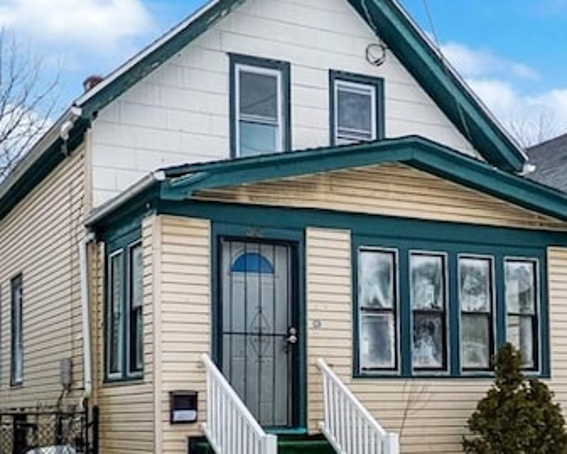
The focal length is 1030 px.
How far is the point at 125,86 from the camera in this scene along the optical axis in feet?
40.3

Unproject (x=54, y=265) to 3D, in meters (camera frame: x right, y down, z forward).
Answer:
(-3.07, 0.52, 13.75)

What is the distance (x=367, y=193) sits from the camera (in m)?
11.7

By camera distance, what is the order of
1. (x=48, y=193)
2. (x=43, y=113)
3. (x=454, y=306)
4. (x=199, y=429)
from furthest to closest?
1. (x=43, y=113)
2. (x=48, y=193)
3. (x=454, y=306)
4. (x=199, y=429)

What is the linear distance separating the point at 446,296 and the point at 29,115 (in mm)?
20116

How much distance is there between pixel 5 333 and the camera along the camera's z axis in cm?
1710

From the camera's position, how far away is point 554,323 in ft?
41.6

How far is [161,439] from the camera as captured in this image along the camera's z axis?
10.1 meters

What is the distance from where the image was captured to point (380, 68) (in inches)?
560

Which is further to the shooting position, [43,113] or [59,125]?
[43,113]

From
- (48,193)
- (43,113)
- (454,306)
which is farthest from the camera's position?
(43,113)

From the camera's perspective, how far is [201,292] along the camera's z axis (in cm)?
1055

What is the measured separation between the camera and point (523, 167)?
49.2 ft

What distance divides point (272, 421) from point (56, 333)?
4012mm

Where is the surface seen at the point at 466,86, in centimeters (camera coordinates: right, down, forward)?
(254, -195, 1435)

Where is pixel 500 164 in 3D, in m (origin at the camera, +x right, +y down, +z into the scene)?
(3.15, -0.91, 14.99)

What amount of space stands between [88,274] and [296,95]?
11.8ft

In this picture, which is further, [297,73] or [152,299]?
[297,73]

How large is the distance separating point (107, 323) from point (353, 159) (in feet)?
11.3

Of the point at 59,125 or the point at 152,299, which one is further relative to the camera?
the point at 59,125

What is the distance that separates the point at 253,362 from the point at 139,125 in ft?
11.1

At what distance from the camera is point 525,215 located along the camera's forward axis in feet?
41.1

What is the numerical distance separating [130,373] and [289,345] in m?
1.75
